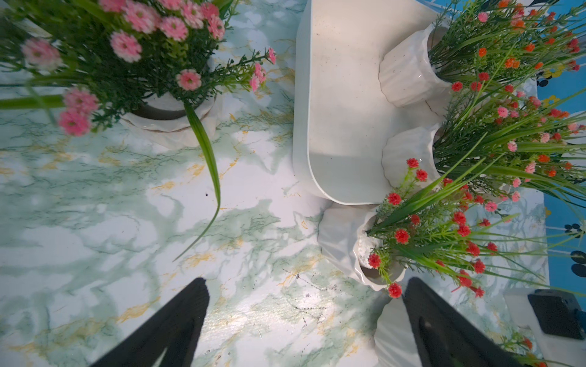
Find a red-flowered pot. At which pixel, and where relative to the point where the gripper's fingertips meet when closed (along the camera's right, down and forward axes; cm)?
(344, 244), offset (4.6, 2.3, 12.9)

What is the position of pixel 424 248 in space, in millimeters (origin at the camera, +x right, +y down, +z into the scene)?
(102, 59, 170)

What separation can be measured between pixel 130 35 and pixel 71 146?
0.181 metres

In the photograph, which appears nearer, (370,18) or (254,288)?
(254,288)

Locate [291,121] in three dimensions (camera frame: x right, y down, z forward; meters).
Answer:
(-0.014, -0.066, 0.280)

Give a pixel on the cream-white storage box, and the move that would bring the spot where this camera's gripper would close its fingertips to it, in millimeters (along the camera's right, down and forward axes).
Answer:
(342, 95), offset (60, -159, 213)

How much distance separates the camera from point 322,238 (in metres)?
0.266

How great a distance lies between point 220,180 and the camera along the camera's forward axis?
0.790 feet

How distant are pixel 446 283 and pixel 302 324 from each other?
288 mm

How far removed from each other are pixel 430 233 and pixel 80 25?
242 millimetres

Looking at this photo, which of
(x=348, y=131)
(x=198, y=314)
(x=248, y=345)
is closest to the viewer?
(x=198, y=314)

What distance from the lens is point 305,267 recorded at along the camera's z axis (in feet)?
0.898

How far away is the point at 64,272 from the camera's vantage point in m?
0.186

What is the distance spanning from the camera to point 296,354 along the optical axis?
0.261 m

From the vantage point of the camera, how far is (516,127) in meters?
0.212

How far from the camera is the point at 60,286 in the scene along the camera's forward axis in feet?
0.606

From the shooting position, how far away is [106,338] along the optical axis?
0.194m

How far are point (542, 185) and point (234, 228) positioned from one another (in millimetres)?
345

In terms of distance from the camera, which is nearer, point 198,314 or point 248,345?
point 198,314
